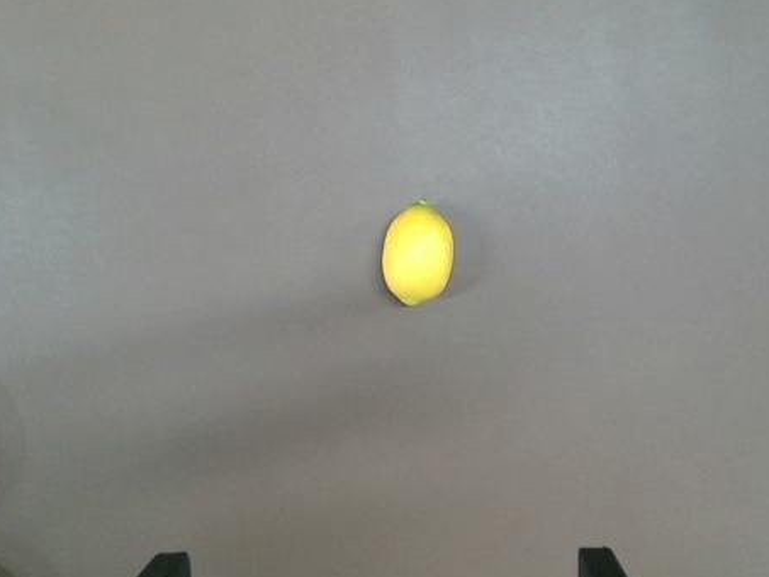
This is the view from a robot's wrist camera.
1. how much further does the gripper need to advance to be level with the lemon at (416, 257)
0.401 m
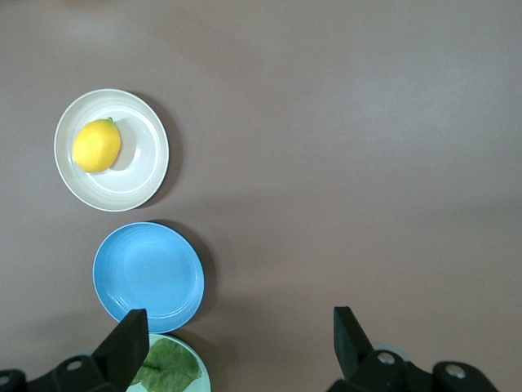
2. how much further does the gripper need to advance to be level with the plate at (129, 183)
0.375 m
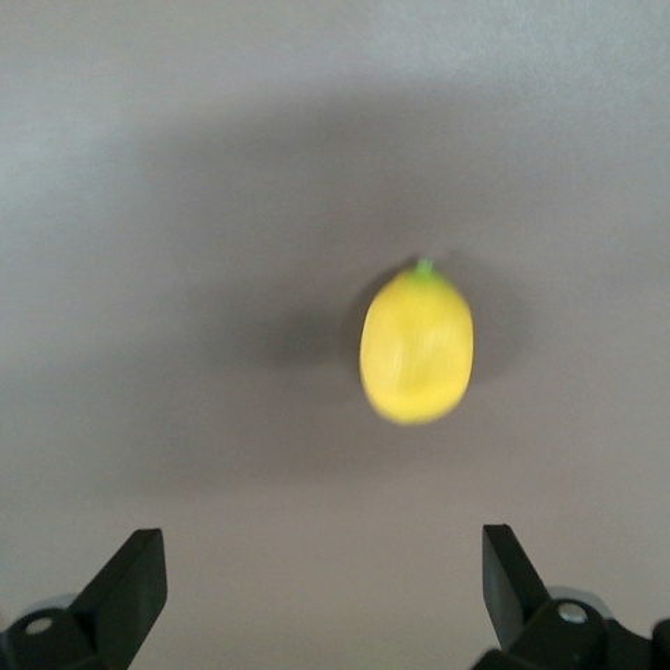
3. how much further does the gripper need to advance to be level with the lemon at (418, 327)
0.116 m
